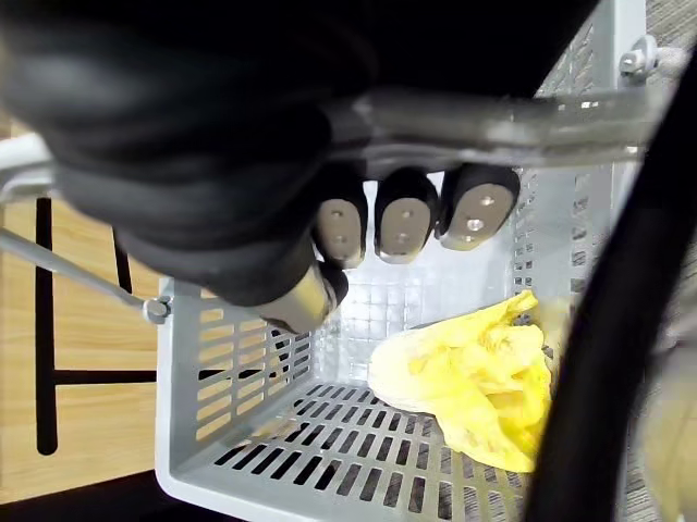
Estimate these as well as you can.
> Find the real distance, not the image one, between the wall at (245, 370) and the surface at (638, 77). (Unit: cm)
30.2
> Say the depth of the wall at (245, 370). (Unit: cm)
28.4
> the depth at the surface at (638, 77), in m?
0.130
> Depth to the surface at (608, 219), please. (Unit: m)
0.151
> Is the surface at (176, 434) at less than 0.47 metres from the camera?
Yes
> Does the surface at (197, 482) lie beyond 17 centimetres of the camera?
Yes
